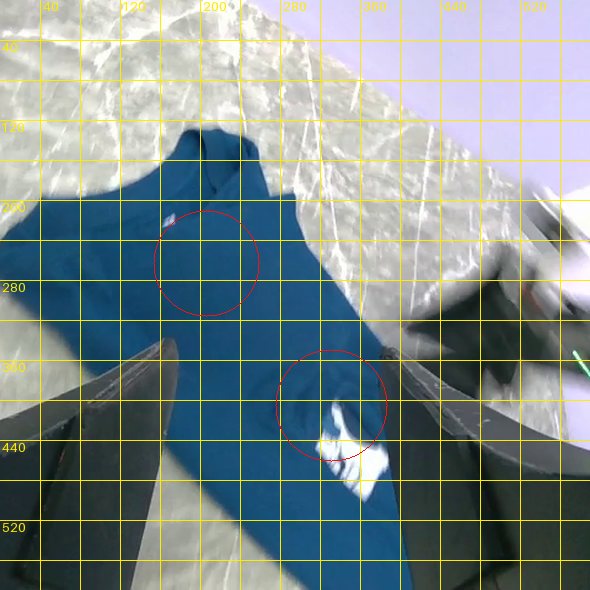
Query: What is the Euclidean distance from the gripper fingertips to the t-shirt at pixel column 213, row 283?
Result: about 25.0 cm
